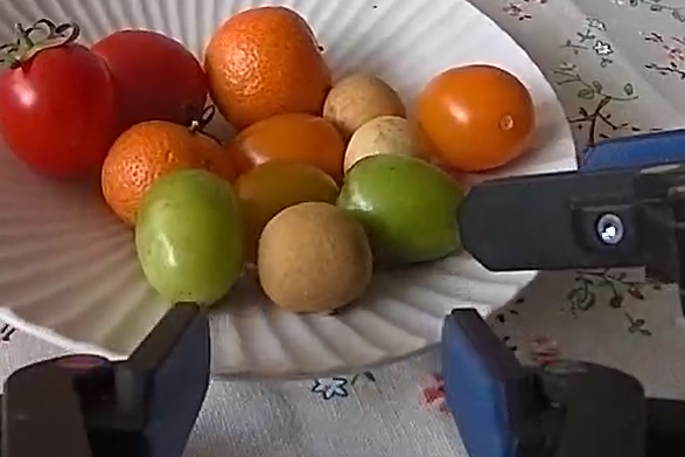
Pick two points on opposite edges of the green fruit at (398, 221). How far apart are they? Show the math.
Real size ≈ 2.7 cm
Edges: (396, 263), (403, 155)
Apparent size = √((403 - 396)² + (263 - 155)²) = 108 px
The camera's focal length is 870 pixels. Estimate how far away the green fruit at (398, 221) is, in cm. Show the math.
Depth = focal length × real size / apparent size = 870 × 2.7 / 108 = 21.8 cm
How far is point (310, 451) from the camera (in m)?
0.20
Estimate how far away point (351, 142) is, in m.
0.25
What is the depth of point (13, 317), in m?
0.17
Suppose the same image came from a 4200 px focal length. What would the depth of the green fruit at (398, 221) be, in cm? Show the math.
Depth = focal length × real size / apparent size = 4200 × 2.7 / 108 = 105.0 cm
